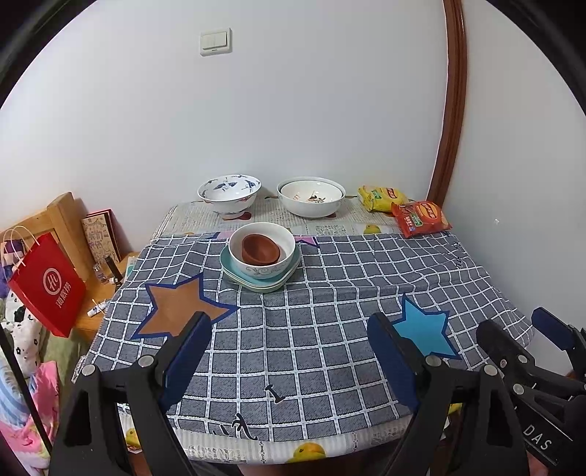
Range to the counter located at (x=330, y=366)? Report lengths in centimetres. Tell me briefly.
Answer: Along the camera's viewing axis, the counter located at (x=330, y=366) is 30.3 cm out.
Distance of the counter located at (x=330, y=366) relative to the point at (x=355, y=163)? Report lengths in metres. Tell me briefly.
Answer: From the point at (x=355, y=163) to the counter located at (x=330, y=366) it is 0.638 m.
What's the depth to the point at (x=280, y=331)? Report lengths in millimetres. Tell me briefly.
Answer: Looking through the camera, the point at (x=280, y=331) is about 348 mm away.
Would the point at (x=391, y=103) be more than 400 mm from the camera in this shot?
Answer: yes
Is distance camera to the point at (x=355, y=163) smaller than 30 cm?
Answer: no
